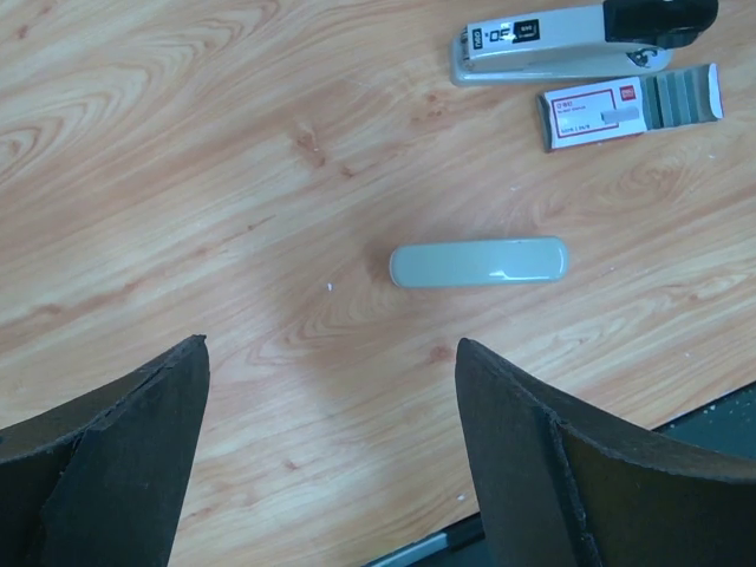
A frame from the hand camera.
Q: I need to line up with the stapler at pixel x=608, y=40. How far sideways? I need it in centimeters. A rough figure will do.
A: right 17 cm
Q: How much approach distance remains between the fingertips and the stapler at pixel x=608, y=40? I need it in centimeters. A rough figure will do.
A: 23 cm
